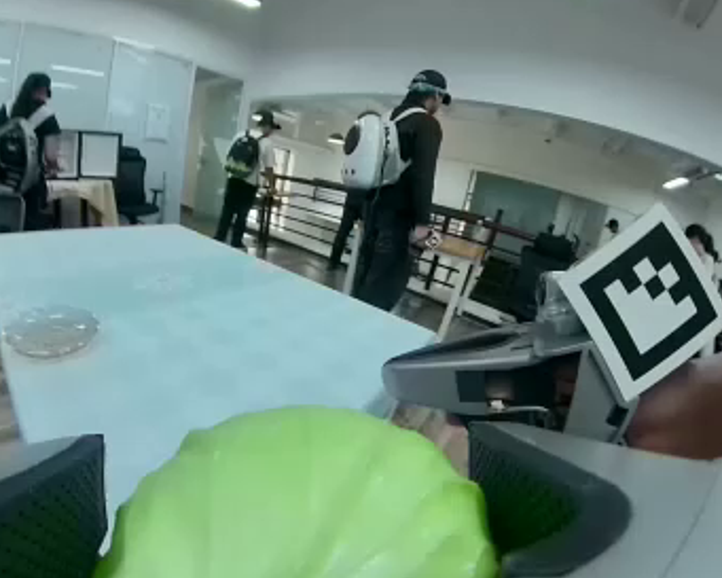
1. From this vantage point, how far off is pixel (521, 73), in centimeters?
282cm
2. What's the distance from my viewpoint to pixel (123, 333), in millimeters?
453mm
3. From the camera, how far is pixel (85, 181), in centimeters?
212cm
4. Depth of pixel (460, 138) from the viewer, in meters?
3.81m
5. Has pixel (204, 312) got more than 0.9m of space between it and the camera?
no
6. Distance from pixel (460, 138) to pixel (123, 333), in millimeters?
4221mm
